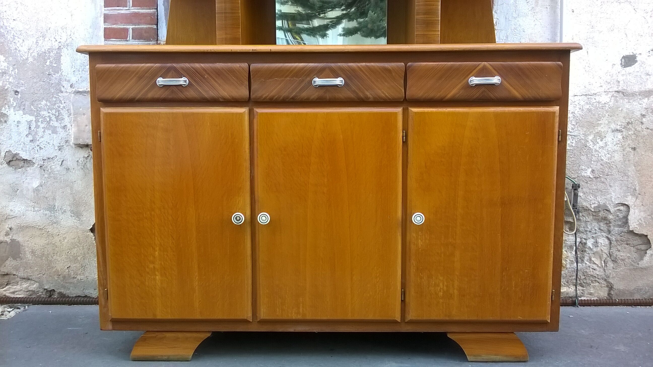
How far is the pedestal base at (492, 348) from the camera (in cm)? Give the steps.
Edge pixels: (447, 332), (527, 360)
Actual span ~ 28.4 cm
Span in pixels = sqrt((527 - 447)**2 + (360 - 332)**2) = 85 px
Focal length ~ 570 px
Depth = focal length * actual span / span in pixels = 570 * 28.4 / 85 = 190.4 cm
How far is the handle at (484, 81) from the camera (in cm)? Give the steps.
Edge pixels: (468, 81), (501, 80)
Actual span ~ 10.1 cm
Span in pixels = sqrt((501 - 468)**2 + (81 - 80)**2) = 33 px
Depth = focal length * actual span / span in pixels = 570 * 10.1 / 33 = 174.5 cm
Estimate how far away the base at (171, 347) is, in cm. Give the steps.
Edge pixels: (131, 359), (210, 331)
Actual span ~ 28.4 cm
Span in pixels = sqrt((210 - 131)**2 + (359 - 331)**2) = 84 px
Depth = focal length * actual span / span in pixels = 570 * 28.4 / 84 = 192.7 cm
